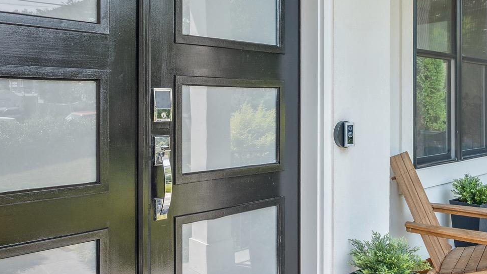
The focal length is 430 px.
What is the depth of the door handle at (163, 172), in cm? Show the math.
Edges: (162, 134), (162, 220)
True size ≈ 32.2 cm
Size in the image = 220 - 134 = 86 px
Distance = focal length * true size / size in the image = 430 * 32.2 / 86 = 161.0 cm
